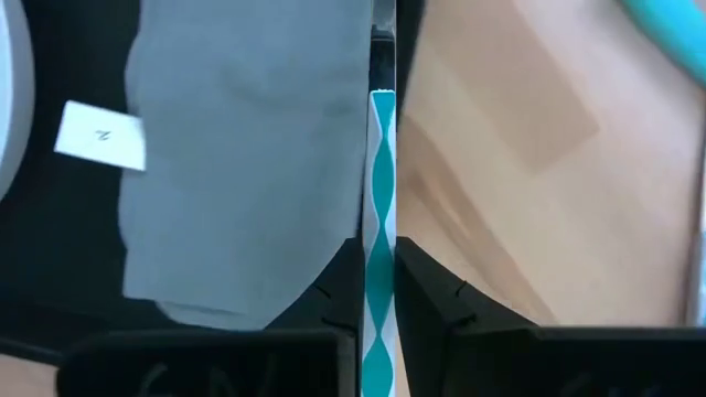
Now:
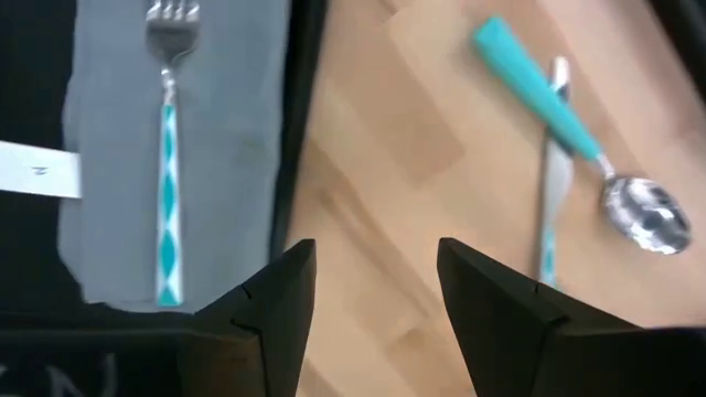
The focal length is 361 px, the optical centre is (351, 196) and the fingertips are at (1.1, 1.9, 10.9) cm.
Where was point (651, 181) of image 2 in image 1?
out of view
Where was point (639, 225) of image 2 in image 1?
out of view
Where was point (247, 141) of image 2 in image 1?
[332, 108]
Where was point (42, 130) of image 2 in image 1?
[110, 81]
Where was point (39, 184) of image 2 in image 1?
[102, 150]
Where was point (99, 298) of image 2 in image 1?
[146, 294]
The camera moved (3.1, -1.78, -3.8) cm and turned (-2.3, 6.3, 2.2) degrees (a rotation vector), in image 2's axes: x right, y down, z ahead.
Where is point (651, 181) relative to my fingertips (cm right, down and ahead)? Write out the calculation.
In image 1: out of view, so can't triangulate
Depth by eye ≈ 23.2 cm
Right of the camera ≈ 19.6 cm
Down from the camera ≈ -1.0 cm
From the fingertips = (right, down, depth) - fingertips = (19.6, -1.0, 23.2) - (1.1, 1.9, 10.9) = (18.5, -2.9, 12.3) cm
If I closed now, would that point be between the fingertips? no
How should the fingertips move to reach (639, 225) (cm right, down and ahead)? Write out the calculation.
In image 1: out of view, so can't triangulate
Depth by eye ≈ 23.2 cm
Right of the camera ≈ 18.8 cm
Down from the camera ≈ 1.9 cm
From the fingertips = (right, down, depth) - fingertips = (18.8, 1.9, 23.2) - (1.1, 1.9, 10.9) = (17.7, 0.0, 12.3) cm
If I closed now, would that point be between the fingertips? no
